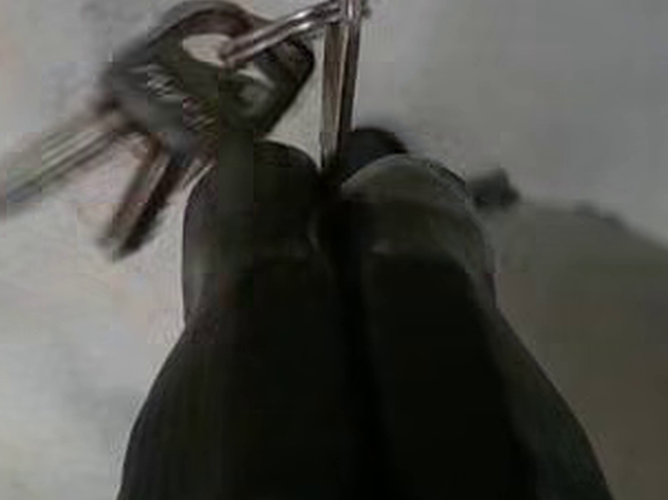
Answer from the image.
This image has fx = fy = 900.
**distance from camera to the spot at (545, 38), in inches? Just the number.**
24.1

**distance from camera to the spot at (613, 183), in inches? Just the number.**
24.9

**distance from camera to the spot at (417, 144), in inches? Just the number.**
24.5

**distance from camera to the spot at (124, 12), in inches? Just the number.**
23.3

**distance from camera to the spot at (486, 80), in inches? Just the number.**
24.2

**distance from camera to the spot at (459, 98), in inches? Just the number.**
24.2

